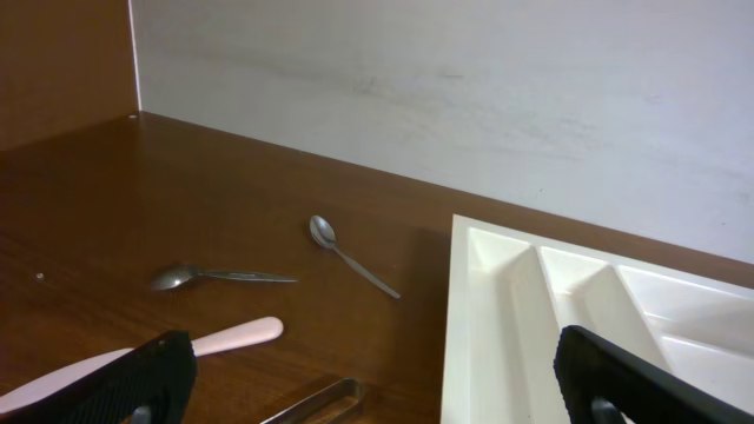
Operator: Suppose the steel spoon at pixel <321, 229> was accidentally set down in the slim silver utensil at pixel <182, 272>'s spot. To return it, should it go right or left in this view? Answer in JSON.
Robot: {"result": "right"}
Operator: From the middle of the image, which direction, right or left, should a sideways sweep go so that it meets the slim silver utensil at pixel <182, 272> on its way to the border? Answer in JSON.
Robot: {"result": "left"}
